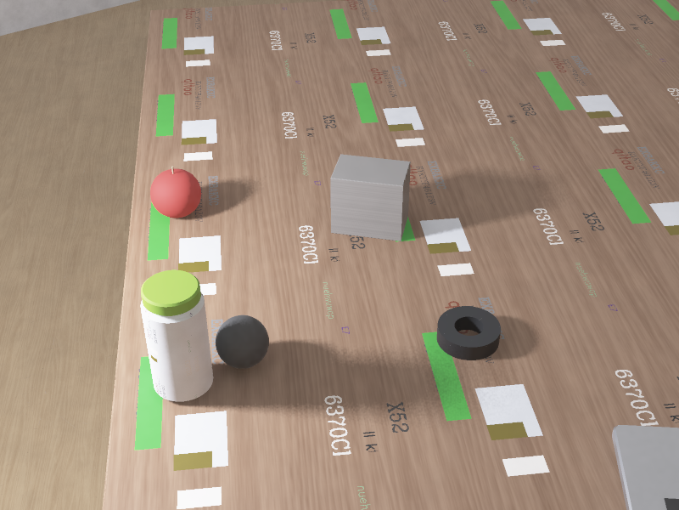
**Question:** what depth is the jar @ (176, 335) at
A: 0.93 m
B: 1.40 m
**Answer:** A

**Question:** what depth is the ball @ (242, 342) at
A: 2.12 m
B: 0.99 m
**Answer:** B

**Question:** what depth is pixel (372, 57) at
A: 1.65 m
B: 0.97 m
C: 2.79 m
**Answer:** A

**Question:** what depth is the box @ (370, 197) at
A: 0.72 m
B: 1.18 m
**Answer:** B

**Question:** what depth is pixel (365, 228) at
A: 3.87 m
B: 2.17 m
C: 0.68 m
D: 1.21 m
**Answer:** D

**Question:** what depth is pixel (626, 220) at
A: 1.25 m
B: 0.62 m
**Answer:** A

